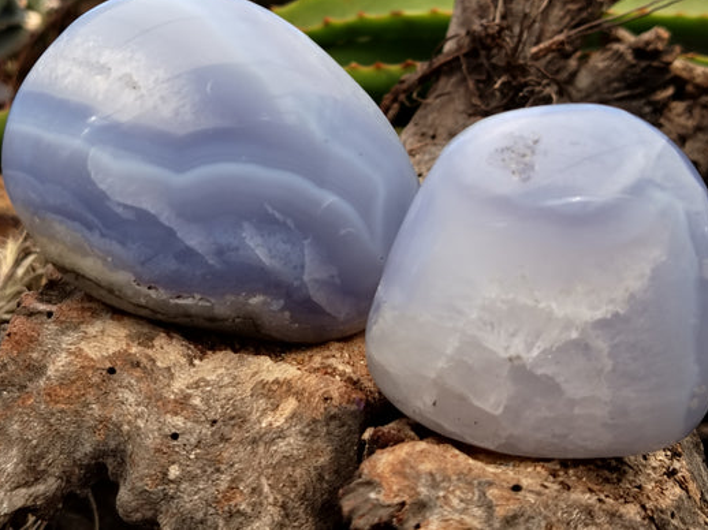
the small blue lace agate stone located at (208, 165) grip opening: 48 mm
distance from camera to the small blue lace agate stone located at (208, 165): 200 mm
